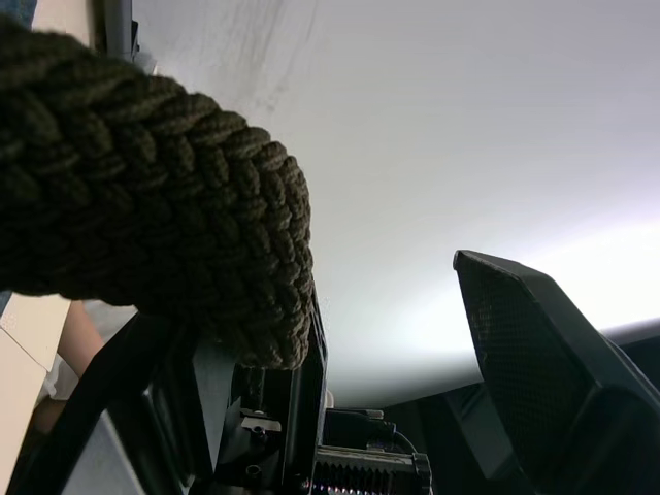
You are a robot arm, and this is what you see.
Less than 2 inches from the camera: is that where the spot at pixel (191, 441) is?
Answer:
no
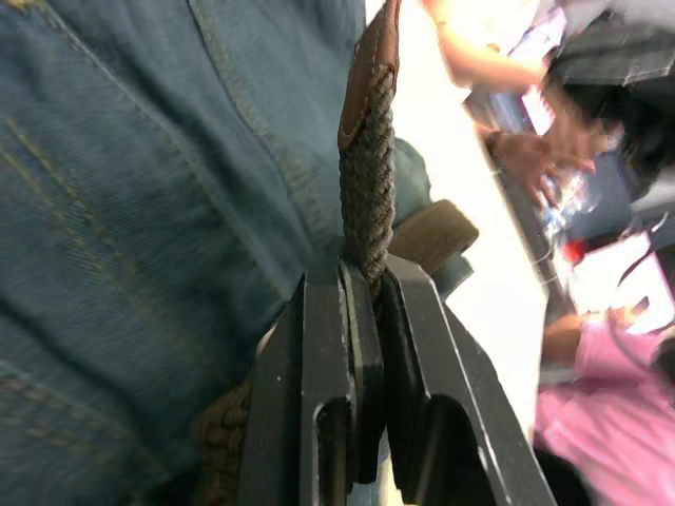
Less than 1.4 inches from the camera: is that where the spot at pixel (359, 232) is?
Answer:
no
